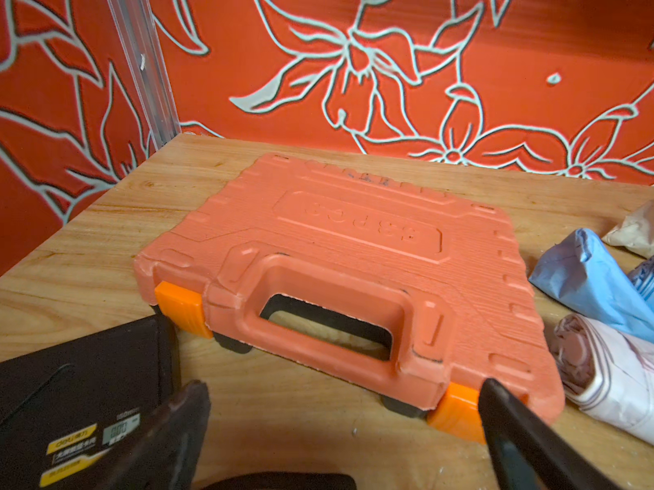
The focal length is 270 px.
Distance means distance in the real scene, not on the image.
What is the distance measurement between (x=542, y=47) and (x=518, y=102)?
7.1cm

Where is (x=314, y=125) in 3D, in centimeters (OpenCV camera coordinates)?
(-2.0, -19.3, 46.9)

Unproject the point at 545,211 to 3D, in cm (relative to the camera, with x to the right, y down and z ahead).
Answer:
(30.7, -4.4, 36.6)

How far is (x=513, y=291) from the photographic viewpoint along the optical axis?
7.14 inches

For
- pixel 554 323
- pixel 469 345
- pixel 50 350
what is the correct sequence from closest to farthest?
pixel 469 345
pixel 50 350
pixel 554 323

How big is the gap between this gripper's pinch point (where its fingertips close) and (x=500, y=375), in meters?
0.096

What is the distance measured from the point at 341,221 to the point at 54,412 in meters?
0.196

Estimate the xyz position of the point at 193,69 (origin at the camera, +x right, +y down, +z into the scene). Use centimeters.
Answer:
(-20.7, -25.7, 43.4)

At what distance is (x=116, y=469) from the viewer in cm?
6.5

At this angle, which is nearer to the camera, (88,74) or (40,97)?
(40,97)

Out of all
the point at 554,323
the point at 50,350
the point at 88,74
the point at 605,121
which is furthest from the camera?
the point at 605,121

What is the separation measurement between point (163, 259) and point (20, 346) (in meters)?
0.117

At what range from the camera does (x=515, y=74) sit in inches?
15.71

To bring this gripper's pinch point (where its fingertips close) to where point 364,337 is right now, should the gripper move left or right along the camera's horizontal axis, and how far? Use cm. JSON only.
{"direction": "right", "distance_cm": 2.2}

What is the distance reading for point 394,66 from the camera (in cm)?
40.8

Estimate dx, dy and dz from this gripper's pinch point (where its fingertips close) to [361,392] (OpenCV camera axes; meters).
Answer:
(0.018, 0.044, 0.089)

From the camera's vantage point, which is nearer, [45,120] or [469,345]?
[469,345]

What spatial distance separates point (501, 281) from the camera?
0.188 metres

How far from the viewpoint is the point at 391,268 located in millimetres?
189

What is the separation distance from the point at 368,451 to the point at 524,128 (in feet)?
1.691

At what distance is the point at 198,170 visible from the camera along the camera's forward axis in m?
0.387

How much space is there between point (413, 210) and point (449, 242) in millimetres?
45

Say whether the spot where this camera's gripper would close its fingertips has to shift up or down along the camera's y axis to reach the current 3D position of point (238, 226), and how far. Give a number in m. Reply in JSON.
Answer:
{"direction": "up", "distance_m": 0.061}

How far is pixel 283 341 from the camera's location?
0.546 feet

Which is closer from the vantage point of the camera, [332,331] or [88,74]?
[332,331]

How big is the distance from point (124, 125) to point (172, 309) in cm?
35.7

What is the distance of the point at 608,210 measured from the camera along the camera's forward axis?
1.245 feet
